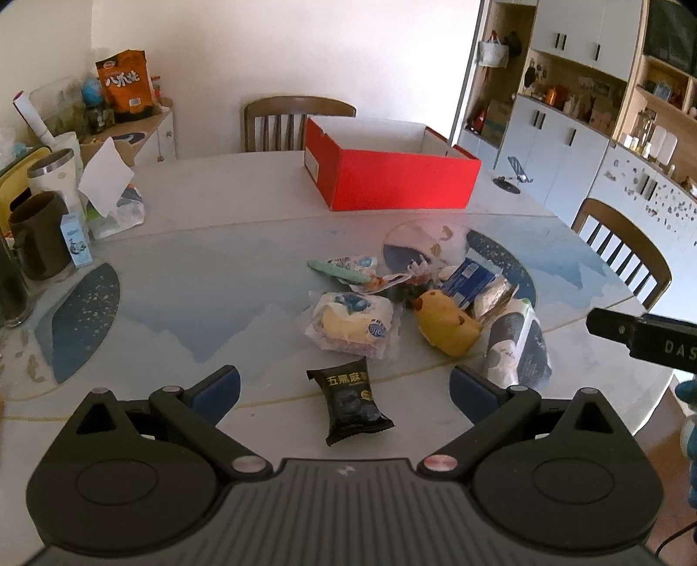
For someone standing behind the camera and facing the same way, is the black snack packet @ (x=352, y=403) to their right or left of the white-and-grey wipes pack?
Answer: Left.
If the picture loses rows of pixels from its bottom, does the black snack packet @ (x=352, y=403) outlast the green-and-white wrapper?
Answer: No.
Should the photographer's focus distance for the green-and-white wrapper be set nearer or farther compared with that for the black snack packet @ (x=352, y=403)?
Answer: Farther.
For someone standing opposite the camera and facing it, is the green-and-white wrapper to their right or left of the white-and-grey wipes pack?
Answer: Right.
